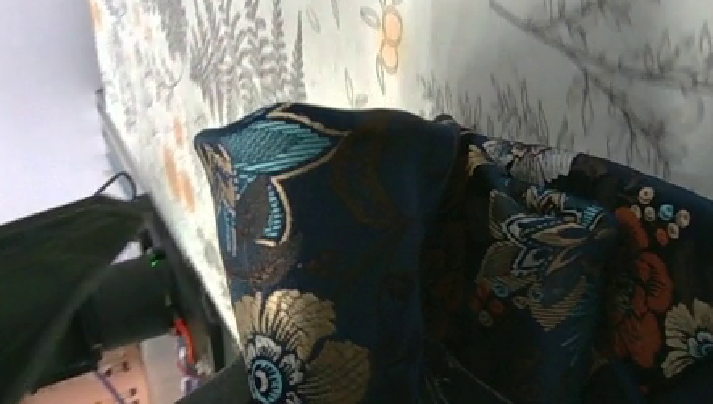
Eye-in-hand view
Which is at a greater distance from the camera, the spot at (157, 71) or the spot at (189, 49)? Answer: The spot at (157, 71)
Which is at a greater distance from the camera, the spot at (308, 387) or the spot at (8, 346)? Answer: The spot at (8, 346)
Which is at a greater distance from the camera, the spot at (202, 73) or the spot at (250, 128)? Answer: The spot at (202, 73)
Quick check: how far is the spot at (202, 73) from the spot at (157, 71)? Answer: Approximately 10.3 centimeters
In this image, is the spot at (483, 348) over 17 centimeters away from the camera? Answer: No
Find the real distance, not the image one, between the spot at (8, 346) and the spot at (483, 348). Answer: Approximately 9.4 centimeters
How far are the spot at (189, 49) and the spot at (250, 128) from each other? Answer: Approximately 28.8 centimeters
